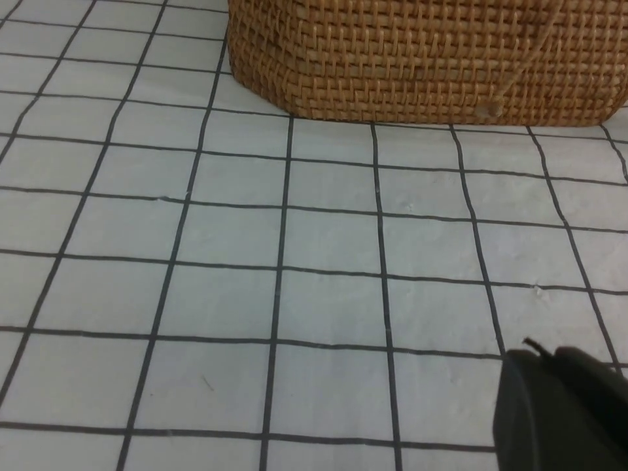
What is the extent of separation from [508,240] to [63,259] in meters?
0.204

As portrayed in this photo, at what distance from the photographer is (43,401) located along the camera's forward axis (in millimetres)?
210

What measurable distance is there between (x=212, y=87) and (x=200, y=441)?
21.9 cm

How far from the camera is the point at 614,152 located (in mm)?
343

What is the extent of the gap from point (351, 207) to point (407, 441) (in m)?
0.120

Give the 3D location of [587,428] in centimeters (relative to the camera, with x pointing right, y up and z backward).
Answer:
(3.9, -2.8, -8.4)

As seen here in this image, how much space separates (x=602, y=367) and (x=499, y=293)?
16.2cm

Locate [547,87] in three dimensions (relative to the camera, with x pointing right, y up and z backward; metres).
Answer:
(0.131, 0.083, -0.334)

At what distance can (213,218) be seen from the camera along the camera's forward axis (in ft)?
0.914

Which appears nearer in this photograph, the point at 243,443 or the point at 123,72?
the point at 243,443

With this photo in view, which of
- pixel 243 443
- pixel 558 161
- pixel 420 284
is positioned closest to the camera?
pixel 243 443

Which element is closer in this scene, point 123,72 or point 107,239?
point 107,239

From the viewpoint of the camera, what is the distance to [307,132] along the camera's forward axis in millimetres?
330

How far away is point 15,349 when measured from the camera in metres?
0.223

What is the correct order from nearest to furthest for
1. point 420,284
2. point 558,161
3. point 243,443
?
1. point 243,443
2. point 420,284
3. point 558,161

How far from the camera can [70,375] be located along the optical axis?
8.57 inches

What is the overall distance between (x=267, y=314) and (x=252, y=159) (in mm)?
100

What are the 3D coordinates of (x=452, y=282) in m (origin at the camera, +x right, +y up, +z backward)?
(0.062, -0.021, -0.264)

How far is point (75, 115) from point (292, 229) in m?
0.142

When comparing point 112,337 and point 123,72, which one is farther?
point 123,72

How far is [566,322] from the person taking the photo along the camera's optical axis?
0.833ft

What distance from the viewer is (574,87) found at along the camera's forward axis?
0.335 meters

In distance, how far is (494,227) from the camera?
0.291 metres
